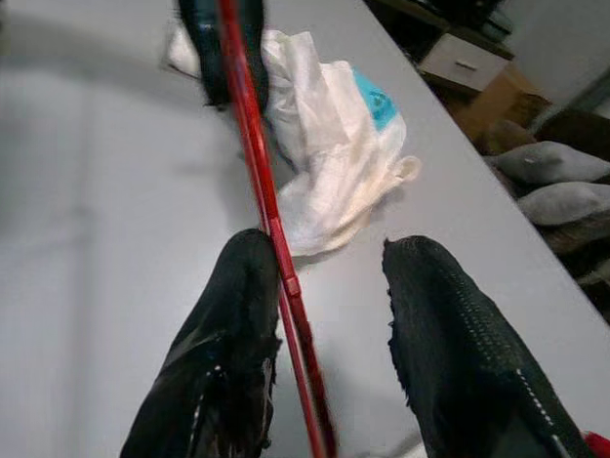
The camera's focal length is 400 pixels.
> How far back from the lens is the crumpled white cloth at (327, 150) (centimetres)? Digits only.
35.1
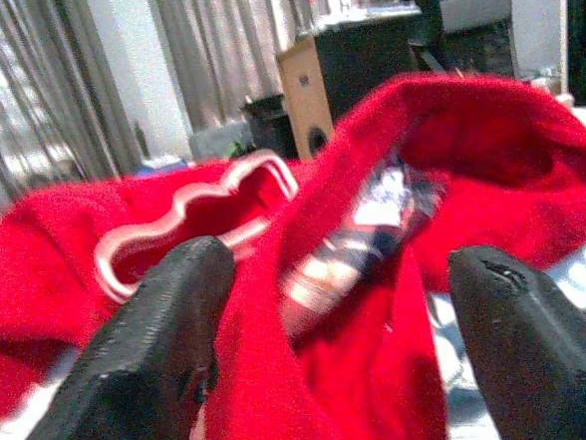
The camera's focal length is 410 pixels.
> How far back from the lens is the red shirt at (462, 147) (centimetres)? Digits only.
19.6
